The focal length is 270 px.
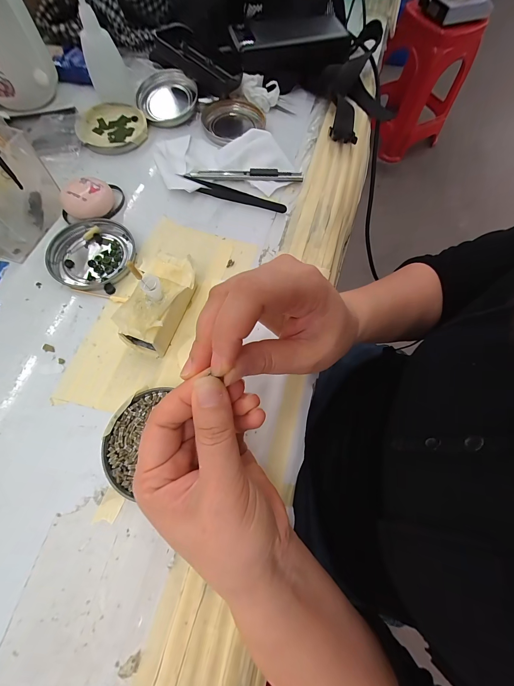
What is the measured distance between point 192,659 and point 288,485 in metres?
0.112

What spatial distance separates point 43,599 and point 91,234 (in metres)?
0.292

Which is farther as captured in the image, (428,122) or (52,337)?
(428,122)

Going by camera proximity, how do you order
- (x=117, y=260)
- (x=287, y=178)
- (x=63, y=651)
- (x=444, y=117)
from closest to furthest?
(x=63, y=651) → (x=117, y=260) → (x=287, y=178) → (x=444, y=117)

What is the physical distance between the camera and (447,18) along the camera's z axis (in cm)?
107.1

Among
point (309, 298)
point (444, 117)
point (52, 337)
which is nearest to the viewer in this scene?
point (309, 298)

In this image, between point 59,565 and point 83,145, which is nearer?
point 59,565

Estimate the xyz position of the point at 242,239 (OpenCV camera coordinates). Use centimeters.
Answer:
(-1.6, -10.9, 28.9)

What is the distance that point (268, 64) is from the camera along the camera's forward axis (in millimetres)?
350

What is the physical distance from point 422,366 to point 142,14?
1.918 ft

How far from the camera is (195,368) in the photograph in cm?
14.3

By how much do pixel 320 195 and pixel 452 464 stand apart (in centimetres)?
27.9

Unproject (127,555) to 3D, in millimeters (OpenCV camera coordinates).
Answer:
(-88, 145, 187)

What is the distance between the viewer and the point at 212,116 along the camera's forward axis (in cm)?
35.2

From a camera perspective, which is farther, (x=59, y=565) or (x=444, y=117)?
(x=444, y=117)

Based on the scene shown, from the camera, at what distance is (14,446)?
0.208 meters

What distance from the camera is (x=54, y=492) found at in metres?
0.200

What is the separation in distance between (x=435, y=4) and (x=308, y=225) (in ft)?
5.419

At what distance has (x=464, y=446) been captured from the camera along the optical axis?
0.168 m

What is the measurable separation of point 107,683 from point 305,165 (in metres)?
0.472

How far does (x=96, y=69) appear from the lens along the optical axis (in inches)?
12.86

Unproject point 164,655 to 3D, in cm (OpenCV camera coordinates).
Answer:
(-5.7, 19.1, 16.7)

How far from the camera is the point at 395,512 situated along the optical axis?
18.1cm
